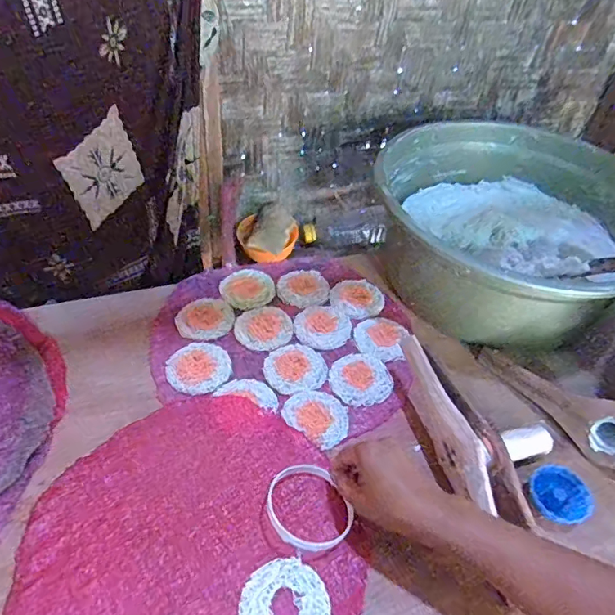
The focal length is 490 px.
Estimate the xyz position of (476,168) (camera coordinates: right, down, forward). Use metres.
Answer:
(0.301, -0.247, 0.870)

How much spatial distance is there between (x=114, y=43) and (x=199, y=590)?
0.575 m

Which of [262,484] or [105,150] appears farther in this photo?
[105,150]

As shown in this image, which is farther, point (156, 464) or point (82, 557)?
point (156, 464)

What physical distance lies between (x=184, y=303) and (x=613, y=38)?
90.4 centimetres

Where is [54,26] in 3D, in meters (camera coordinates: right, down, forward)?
(-0.267, -0.296, 0.513)

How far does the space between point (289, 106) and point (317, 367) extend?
0.451m

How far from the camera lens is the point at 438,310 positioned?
70.5 cm

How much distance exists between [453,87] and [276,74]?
1.097 feet

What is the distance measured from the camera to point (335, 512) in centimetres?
51.6

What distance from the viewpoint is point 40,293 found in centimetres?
72.4

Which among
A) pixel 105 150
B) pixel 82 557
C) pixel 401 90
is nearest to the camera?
pixel 82 557

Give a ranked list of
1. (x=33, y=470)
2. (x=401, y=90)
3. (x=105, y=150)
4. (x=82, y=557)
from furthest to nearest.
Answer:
(x=401, y=90) → (x=105, y=150) → (x=33, y=470) → (x=82, y=557)

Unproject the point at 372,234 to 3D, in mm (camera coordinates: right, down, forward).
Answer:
(129, -145, 964)

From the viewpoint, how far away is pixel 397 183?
2.593 ft

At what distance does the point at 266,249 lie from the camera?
852 mm

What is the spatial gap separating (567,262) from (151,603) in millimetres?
654

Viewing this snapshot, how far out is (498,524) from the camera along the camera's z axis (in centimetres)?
41.9

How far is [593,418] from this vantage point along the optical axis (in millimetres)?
573

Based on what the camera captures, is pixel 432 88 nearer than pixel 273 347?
No

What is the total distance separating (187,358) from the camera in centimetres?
63.1

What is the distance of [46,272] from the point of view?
0.711 metres

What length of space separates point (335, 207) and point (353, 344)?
0.379 metres
